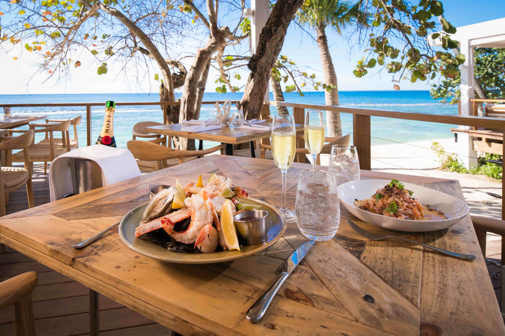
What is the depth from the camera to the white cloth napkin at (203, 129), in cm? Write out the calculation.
Edge pixels: (181, 130), (220, 125)
Real span across the view ≈ 36.3 cm
Span in pixels = √((220 − 181)² + (130 − 125)²) = 39 px
Focal length ≈ 320 px
Depth = focal length × real span ÷ span in pixels = 320 × 36.3 ÷ 39 = 297.8 cm
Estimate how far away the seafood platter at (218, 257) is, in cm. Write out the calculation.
Edge pixels: (120, 236), (285, 227)
Real span across the view ≈ 28.4 cm
Span in pixels = √((285 − 120)² + (236 − 227)²) = 165 px
Depth = focal length × real span ÷ span in pixels = 320 × 28.4 ÷ 165 = 55.1 cm
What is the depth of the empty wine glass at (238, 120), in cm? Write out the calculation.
Edge pixels: (240, 110), (236, 128)
Real span across the view ≈ 17.5 cm
Span in pixels = √((240 − 236)² + (128 − 110)²) = 18 px
Depth = focal length × real span ÷ span in pixels = 320 × 17.5 ÷ 18 = 311.1 cm
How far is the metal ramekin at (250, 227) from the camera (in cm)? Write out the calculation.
Edge pixels: (253, 209), (253, 244)
Real span across the view ≈ 6.0 cm
Span in pixels = 244 − 209 = 35 px
Depth = focal length × real span ÷ span in pixels = 320 × 6.0 ÷ 35 = 54.9 cm
